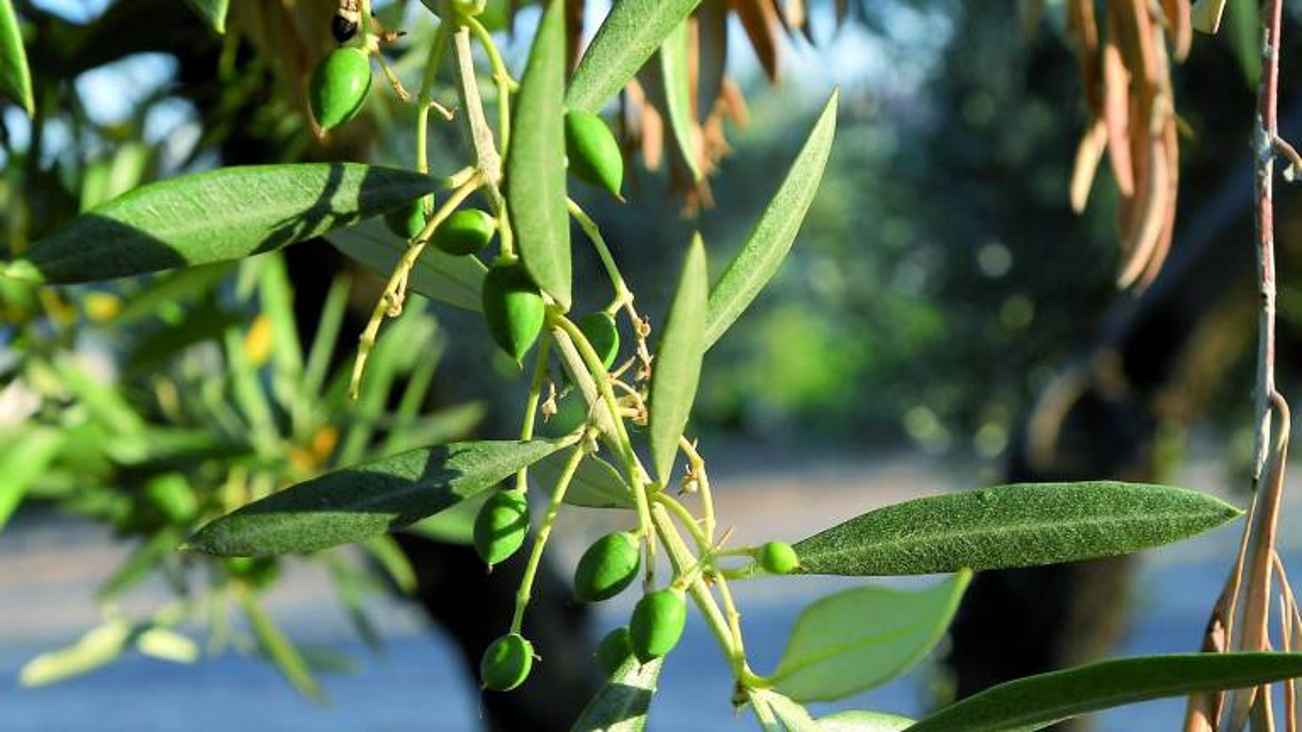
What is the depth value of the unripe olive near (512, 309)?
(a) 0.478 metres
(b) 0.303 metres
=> b
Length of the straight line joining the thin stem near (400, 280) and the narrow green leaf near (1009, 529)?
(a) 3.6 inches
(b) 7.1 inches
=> a
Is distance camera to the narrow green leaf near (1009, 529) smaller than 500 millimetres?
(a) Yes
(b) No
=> a
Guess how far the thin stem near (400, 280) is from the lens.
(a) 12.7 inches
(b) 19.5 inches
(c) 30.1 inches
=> a
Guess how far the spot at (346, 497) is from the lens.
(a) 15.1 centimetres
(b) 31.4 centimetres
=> b
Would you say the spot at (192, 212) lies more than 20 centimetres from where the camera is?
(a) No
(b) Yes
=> b
